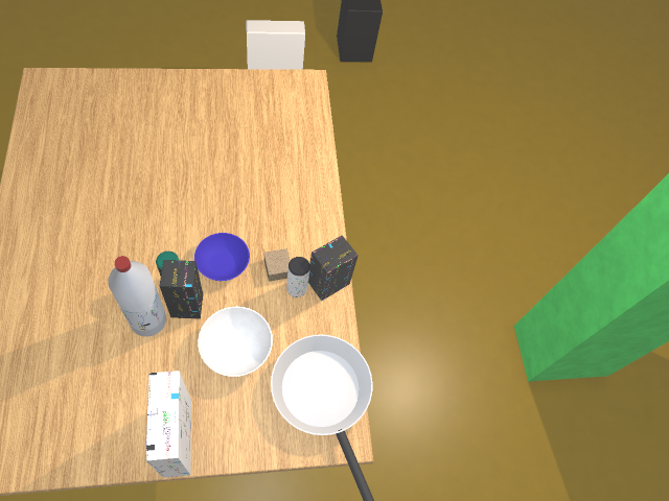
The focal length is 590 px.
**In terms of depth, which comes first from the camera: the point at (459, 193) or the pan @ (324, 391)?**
pan @ (324, 391)

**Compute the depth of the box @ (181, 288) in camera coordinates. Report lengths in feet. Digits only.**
4.3

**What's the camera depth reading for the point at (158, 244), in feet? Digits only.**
5.1

